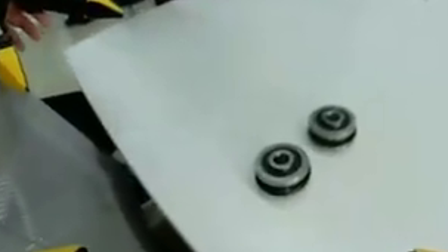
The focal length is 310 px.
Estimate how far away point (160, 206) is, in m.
0.237
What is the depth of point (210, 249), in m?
0.201
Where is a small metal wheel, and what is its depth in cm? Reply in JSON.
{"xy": [281, 166], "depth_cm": 22.9}
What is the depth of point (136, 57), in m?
0.478
